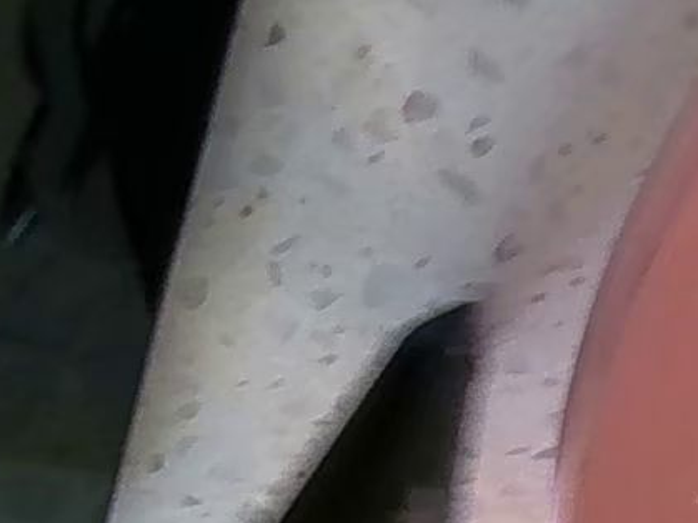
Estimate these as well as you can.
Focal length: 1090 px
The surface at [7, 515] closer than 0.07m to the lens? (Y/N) N
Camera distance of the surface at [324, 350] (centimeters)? 12.9cm
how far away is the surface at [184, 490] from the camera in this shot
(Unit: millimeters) 137mm
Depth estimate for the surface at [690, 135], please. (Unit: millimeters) 115mm
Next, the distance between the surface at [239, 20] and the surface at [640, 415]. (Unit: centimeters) 6.1cm
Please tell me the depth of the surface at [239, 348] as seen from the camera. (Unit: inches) 5.1in
